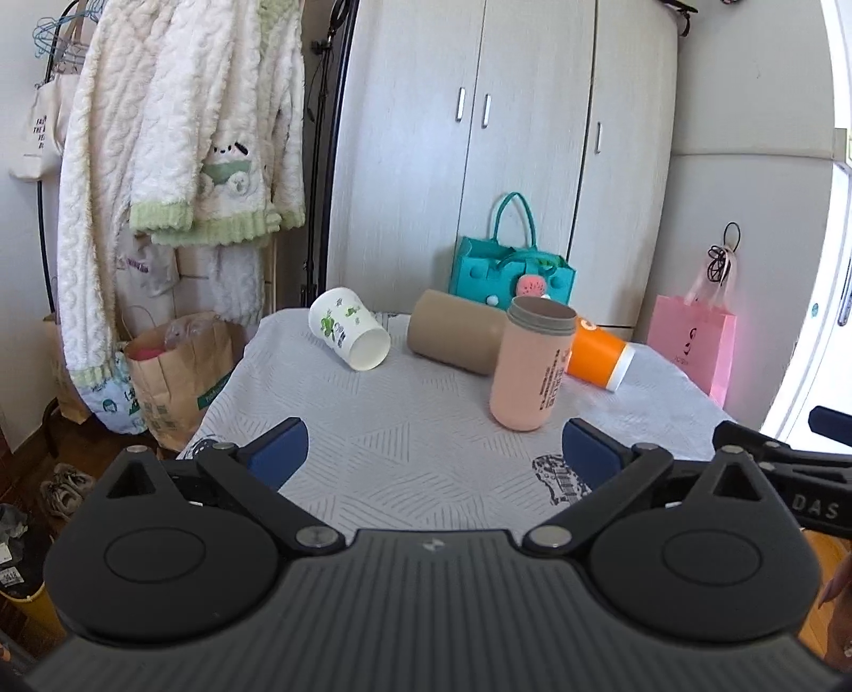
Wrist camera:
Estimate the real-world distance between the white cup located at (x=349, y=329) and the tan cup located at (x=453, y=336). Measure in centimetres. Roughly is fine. 11 centimetres.
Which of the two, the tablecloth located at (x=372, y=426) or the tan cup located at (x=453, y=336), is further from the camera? The tan cup.
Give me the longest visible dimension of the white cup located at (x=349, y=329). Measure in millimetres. 102 millimetres.
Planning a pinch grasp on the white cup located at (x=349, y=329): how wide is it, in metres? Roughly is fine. 0.06 metres.
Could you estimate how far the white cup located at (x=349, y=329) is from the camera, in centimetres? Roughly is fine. 40 centimetres.
